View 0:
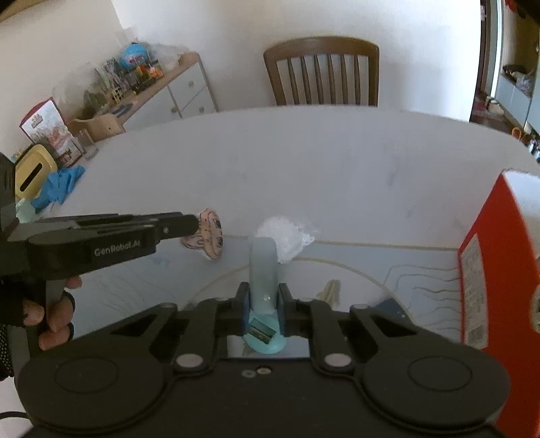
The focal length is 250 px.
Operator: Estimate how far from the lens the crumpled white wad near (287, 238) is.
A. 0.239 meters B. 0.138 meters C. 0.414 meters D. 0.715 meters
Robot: A.
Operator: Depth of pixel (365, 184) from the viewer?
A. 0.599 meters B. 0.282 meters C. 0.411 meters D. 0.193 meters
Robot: B.
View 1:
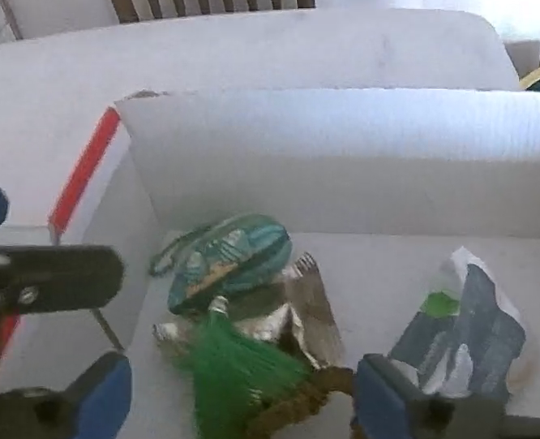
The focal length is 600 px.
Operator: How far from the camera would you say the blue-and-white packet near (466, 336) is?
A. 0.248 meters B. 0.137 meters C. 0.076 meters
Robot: A.
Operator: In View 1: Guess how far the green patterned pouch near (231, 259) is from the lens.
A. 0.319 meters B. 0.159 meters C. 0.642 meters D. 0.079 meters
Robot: A.
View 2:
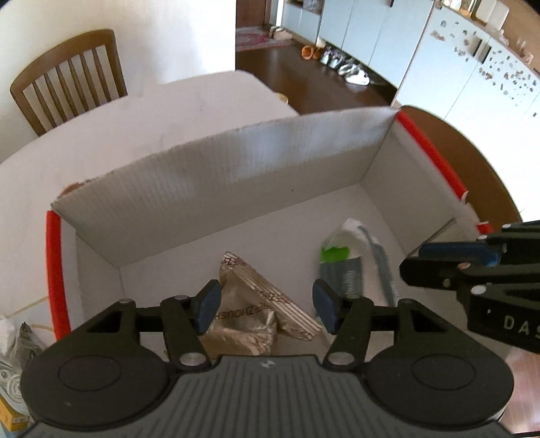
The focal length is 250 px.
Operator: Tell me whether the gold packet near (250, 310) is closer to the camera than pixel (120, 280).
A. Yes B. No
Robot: A.
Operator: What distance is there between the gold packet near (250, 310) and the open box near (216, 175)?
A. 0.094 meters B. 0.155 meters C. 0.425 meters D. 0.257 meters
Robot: A.
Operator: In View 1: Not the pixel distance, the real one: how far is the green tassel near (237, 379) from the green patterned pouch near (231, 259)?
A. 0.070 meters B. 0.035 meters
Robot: A.
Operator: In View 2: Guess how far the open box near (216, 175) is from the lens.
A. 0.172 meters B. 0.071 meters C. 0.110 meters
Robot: A.
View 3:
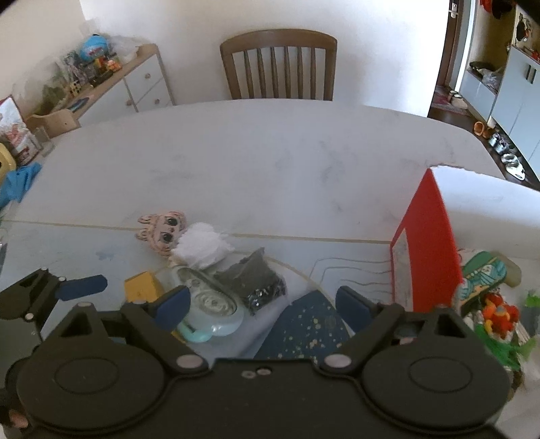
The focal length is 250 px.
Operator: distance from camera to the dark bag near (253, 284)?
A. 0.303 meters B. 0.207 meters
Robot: B.
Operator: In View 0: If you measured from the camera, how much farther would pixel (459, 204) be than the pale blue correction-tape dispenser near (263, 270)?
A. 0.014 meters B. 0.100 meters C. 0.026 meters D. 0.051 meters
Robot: B.
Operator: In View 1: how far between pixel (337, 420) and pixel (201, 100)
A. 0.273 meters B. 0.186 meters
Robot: B.
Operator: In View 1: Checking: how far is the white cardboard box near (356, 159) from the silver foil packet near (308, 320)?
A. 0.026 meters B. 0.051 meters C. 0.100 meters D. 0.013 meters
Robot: C.
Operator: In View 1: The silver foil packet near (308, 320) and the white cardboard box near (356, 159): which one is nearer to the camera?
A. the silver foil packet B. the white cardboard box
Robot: A.
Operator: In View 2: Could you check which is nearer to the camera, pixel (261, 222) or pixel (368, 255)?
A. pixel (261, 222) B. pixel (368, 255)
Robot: B.
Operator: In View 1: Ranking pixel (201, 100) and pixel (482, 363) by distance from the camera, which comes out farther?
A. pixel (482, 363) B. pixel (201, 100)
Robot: B.
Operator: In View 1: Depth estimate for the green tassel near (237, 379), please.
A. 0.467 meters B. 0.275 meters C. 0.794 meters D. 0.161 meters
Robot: B.
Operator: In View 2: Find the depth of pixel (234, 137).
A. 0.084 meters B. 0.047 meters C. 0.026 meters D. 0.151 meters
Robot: D.
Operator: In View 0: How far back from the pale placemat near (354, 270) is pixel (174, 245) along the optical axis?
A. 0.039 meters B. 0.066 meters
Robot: B.
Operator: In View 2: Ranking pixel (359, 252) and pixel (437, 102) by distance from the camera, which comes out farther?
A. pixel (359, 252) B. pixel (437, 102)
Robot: B.
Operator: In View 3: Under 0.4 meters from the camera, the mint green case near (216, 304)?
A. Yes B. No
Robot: A.
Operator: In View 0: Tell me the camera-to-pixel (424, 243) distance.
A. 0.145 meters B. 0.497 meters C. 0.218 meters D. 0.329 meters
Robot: C.
